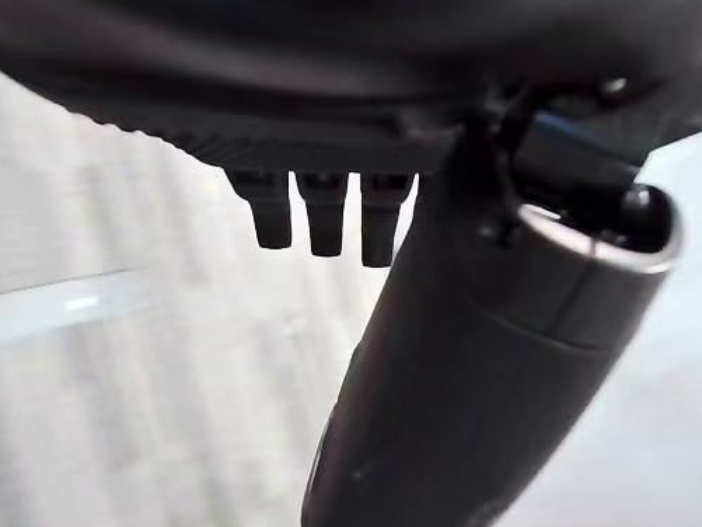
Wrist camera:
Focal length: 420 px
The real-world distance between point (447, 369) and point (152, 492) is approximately 75.7 cm.
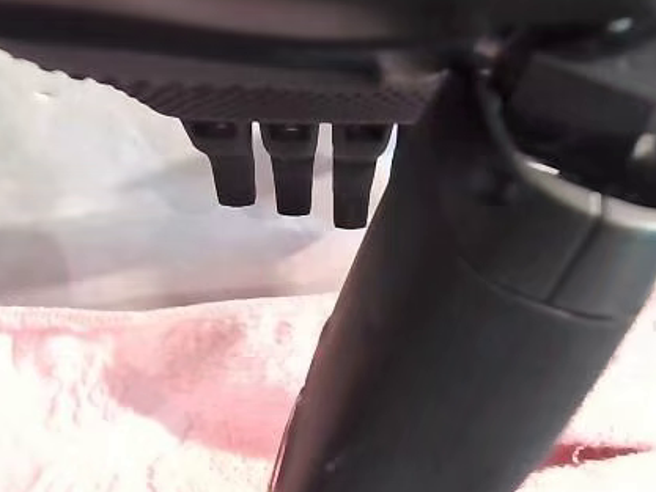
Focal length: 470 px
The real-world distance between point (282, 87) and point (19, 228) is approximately 17.5 cm.
